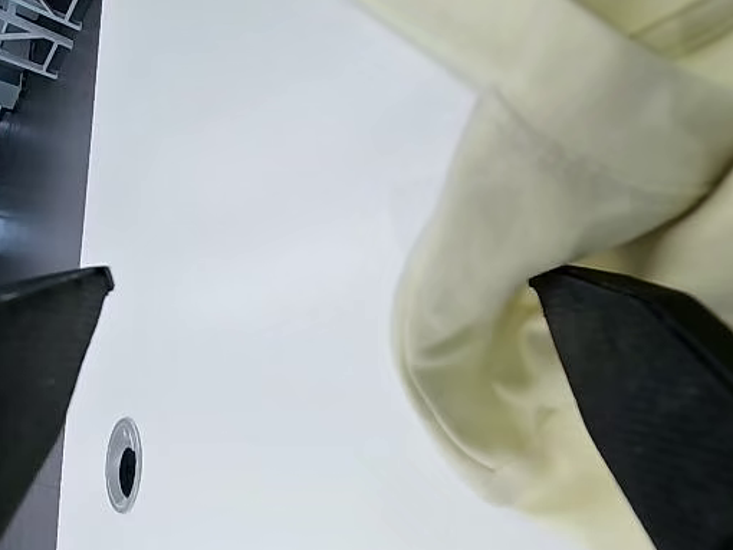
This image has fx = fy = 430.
the surface at <663, 431> observed depth: 6.2 cm.
the surface at <456, 55> ↔ the surface at <663, 431> distance: 15.3 cm.
farther item, the surface at <351, 160> vs the surface at <439, 105>: The surface at <351, 160>.
the surface at <456, 55> distance from viewpoint: 17.0 cm.
camera depth of the surface at <512, 507>: 12.4 cm.
the surface at <107, 496> z distance from camera: 33.8 cm.
d(the surface at <107, 496>, the surface at <512, 507>): 34.2 cm.
